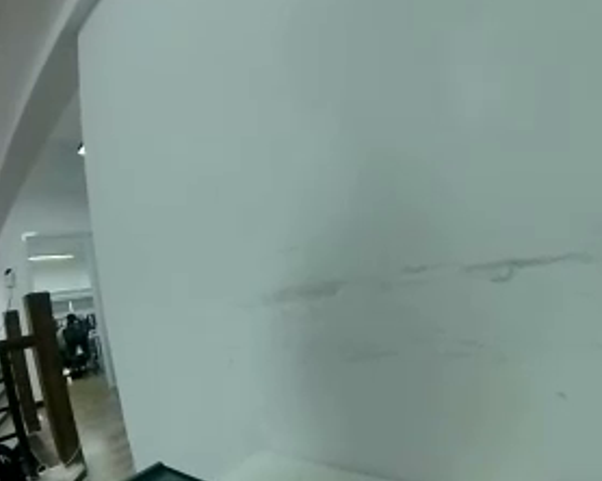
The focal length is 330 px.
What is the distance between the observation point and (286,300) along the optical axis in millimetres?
516

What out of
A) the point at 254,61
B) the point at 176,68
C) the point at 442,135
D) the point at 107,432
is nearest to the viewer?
the point at 442,135

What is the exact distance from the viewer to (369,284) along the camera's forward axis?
0.448m

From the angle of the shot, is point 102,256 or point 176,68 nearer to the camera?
point 176,68

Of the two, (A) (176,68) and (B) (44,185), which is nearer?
(A) (176,68)

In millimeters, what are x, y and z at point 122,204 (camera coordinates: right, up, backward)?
(-458, 113, -790)

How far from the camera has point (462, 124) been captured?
0.397 meters

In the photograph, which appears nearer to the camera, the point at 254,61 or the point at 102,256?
the point at 254,61

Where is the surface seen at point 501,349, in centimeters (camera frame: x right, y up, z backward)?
(24.0, -11.4, -35.5)

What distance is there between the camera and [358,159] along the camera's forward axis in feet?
1.524

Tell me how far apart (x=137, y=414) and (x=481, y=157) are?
3.165 ft

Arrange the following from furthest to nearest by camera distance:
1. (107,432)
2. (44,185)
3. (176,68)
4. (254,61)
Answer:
1. (44,185)
2. (107,432)
3. (176,68)
4. (254,61)

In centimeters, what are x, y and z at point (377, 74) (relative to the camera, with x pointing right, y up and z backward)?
(10.7, 22.5, -45.1)

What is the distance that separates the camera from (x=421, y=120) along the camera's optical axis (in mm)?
422

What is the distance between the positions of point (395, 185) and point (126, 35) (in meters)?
0.857

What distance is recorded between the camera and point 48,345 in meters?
1.439

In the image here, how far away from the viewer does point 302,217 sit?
508 millimetres

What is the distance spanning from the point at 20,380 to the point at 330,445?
279.7cm

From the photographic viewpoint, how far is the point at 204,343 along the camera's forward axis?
0.610 meters

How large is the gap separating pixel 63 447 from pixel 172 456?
4.483 ft

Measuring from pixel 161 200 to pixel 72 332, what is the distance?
405.6cm

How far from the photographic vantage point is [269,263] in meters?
0.536

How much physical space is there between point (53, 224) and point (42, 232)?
17.4cm
